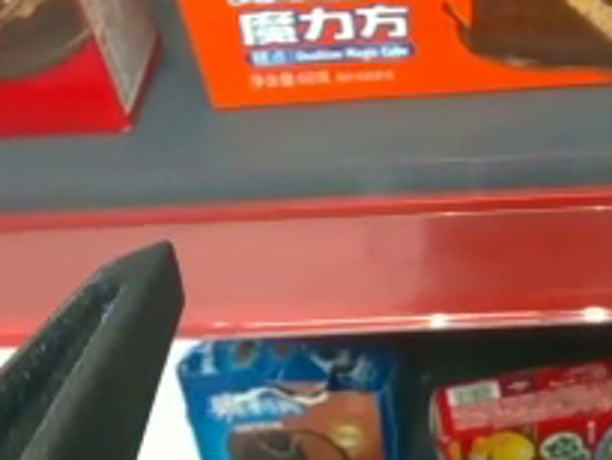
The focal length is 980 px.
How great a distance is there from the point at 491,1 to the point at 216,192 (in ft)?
0.282

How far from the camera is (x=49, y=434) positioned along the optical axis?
0.316 feet

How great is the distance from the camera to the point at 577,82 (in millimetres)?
265

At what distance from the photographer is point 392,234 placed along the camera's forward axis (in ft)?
0.831

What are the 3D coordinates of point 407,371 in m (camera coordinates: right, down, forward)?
(0.065, 0.090, 0.614)

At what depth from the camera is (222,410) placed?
0.591 metres

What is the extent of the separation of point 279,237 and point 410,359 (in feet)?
1.227

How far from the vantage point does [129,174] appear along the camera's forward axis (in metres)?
0.268

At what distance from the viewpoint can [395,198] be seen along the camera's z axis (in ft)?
0.826

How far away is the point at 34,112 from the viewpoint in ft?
0.919

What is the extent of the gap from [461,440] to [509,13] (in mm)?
344

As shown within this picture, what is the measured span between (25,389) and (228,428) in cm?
50.5

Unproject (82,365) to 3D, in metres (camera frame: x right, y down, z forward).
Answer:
(-0.023, 0.014, 0.106)

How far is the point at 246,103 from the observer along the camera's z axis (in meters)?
0.281

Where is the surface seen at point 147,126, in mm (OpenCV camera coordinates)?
(-41, -27, 281)

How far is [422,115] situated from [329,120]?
0.025 meters

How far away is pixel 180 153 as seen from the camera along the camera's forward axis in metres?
0.271
